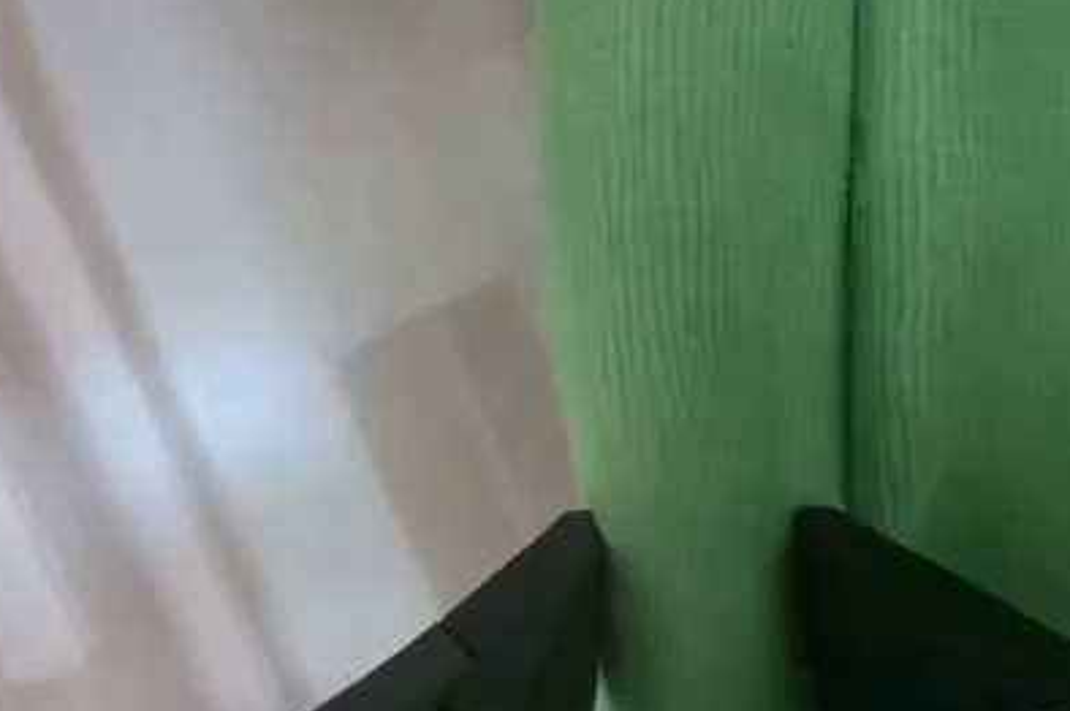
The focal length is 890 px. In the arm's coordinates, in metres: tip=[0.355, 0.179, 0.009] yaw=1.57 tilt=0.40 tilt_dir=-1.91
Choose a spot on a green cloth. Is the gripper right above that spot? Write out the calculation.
Green cloth: pixel (1011, 158)
Spot straight below the gripper: (700, 538)
Gap right in the picture ≈ 0.031 m
Gap up in the picture ≈ 0.045 m
Picture right, in the arm's axes = (cos(yaw), sin(yaw)) = (cos(1.57), sin(1.57)) = (0.001, 1.000)
Picture up, in the arm's axes = (-sin(yaw), cos(yaw)) = (-1.000, 0.001)
Move = gap right * picture right + gap up * picture up = 0.031 * (0.001, 1.000) + 0.045 * (-1.000, 0.001) = (-0.045, 0.031) m
Goal = tip + move = (0.355, 0.179) + (-0.045, 0.031) = (0.310, 0.210) m
Length of the move = sqrt((-0.045)^2 + 0.031^2) = 0.055 m
Lined up (within 0.02 m)? 0.055 >= 0.02, so no
